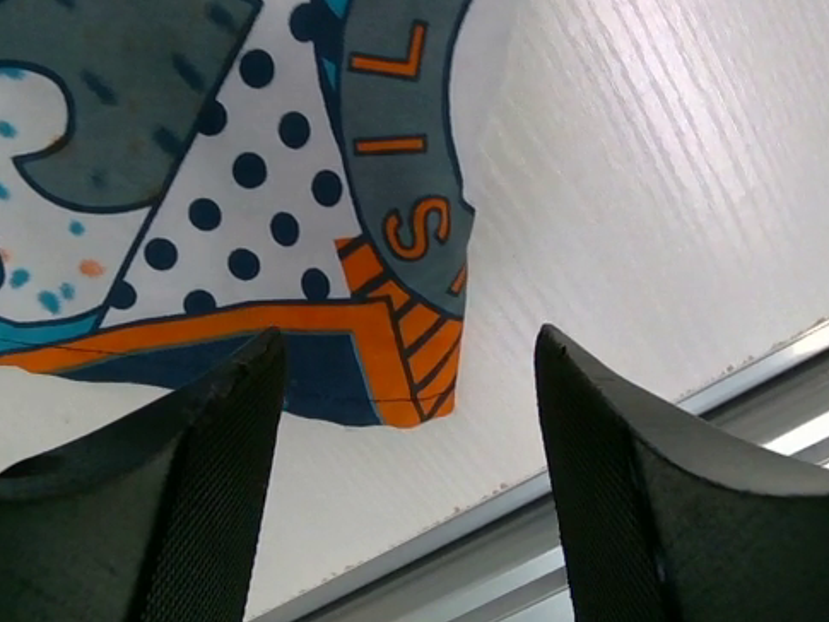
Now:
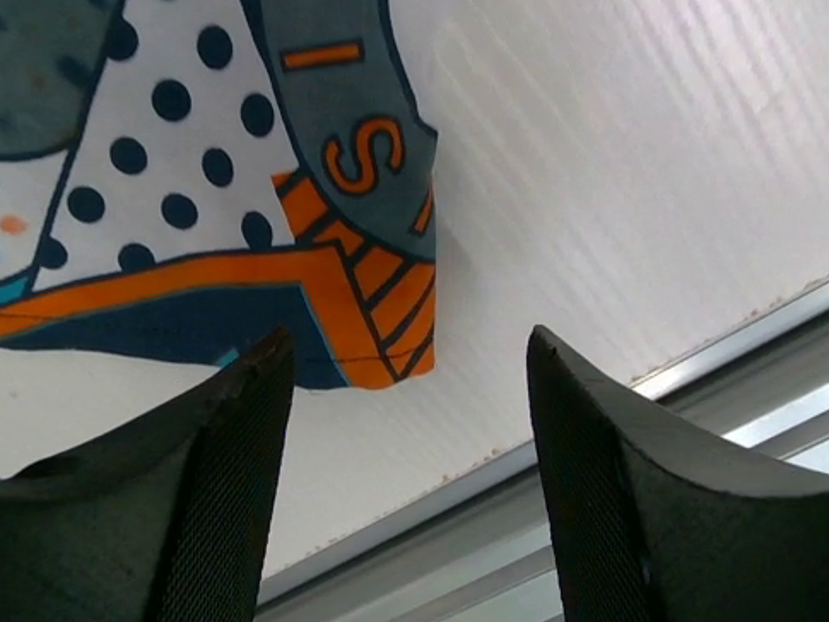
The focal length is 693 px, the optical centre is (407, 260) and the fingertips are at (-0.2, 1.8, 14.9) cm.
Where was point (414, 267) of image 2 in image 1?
[447, 322]
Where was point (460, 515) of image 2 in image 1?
[469, 544]
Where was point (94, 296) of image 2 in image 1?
[157, 335]
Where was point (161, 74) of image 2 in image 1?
[243, 148]
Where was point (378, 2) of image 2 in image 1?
[442, 107]
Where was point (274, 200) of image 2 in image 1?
[335, 260]
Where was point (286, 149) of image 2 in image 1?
[350, 218]
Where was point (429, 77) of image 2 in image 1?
[474, 166]
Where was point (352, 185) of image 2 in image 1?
[406, 251]
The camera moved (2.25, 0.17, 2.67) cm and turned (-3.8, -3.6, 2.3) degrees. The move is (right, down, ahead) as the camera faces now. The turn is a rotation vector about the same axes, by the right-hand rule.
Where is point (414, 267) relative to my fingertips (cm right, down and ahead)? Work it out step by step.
Match in image 1: (447, 322)
Lens distortion: small
Corrected for the turn = (447, 322) rotated by (3.8, 3.6, -2.3) degrees = (492, 274)
Parallax in x = 492 − 414 = 78 px
Pixels from centre = 492 − 407 = 85 px
Depth = (focal length × move right − pixels from centre × move ahead) ÷ parallax = (693 × 2.25 − 85 × 2.67) ÷ 78 = (1559.25 − 226.95) ÷ 78 = 1332.3 ÷ 78 = 17.1 cm
Right of the camera = (x − centre x) × depth ÷ focal length = (414 − 407) × 17.1 ÷ 693 = 0.2 cm
Down from the camera = (y − centre y) × depth ÷ focal length = (267 − 260) × 17.1 ÷ 693 = 0.2 cm
From the fingertips = (right, down, depth) − fingertips = (0.2, 0.2, 17.1) − (-0.2, 1.8, 14.9) = (0.4, -1.6, 2.2) cm
Would the fingertips close on that exact spot? no
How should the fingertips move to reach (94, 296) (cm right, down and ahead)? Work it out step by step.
Match in image 1: (157, 335)
Lens distortion: small
Corrected for the turn = (157, 335) rotated by (3.8, 3.6, -2.3) degrees = (209, 297)
Parallax in x = 209 − 94 = 115 px
Pixels from centre = 209 − 407 = -198 px
Depth = (focal length × move right − pixels from centre × move ahead) ÷ parallax = (693 × 2.25 − (-198) × 2.67) ÷ 115 = (1559.25 − (-528.66)) ÷ 115 = 2087.91 ÷ 115 = 18.2 cm
Right of the camera = (x − centre x) × depth ÷ focal length = (94 − 407) × 18.2 ÷ 693 = -8.2 cm
Down from the camera = (y − centre y) × depth ÷ focal length = (296 − 260) × 18.2 ÷ 693 = 0.9 cm
From the fingertips = (right, down, depth) − fingertips = (-8.2, 0.9, 18.2) − (-0.2, 1.8, 14.9) = (-8.0, -0.9, 3.3) cm
Would the fingertips close on that exact spot? no
